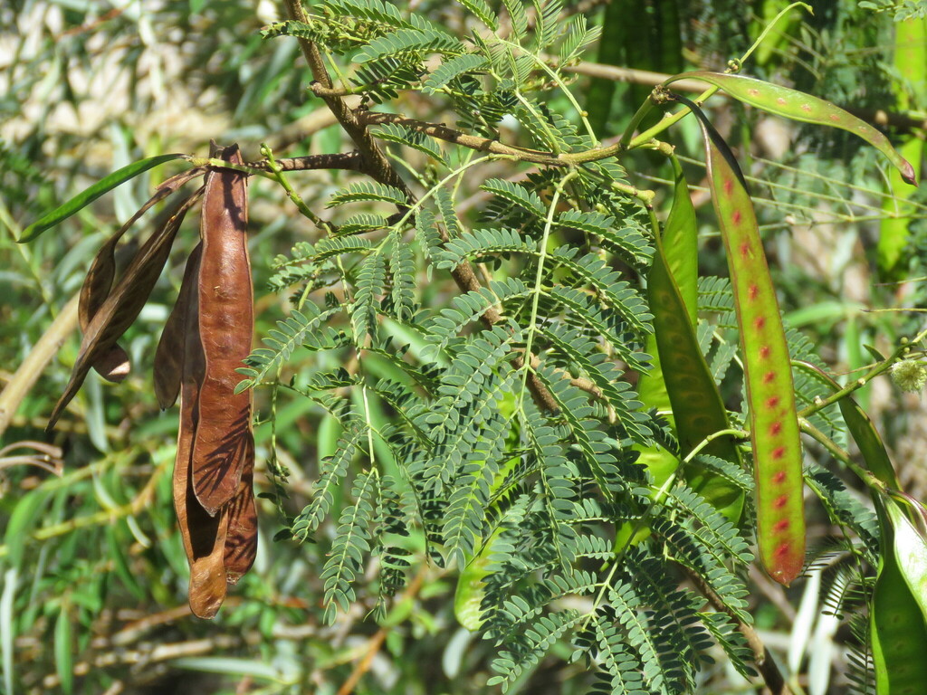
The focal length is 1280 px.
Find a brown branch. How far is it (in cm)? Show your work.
Pixel: (462, 138)
Edge pixels: (361, 113), (569, 163)
Size in pixels = √((569 - 361)² + (163 - 113)²) = 214 px
Real size ≈ 7.6 cm
Depth = focal length · real size / size in pixels = 1280 · 7.6 / 214 = 45.5 cm
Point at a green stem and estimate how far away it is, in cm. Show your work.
Pixel: (843, 456)
Edge pixels: (798, 419), (885, 493)
Size in pixels = √((885 - 798)² + (493 - 419)²) = 114 px
Real size ≈ 3.9 cm
Depth = focal length · real size / size in pixels = 1280 · 3.9 / 114 = 43.8 cm
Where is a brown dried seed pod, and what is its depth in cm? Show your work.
Pixel: (224, 337)
Edge pixels: (215, 511), (229, 147)
Size in pixels = √((229 - 215)² + (511 - 147)²) = 364 px
Real size ≈ 12.3 cm
Depth = focal length · real size / size in pixels = 1280 · 12.3 / 364 = 43.3 cm
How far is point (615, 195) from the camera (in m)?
0.457
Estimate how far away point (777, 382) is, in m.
0.404
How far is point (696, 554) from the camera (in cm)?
43.4
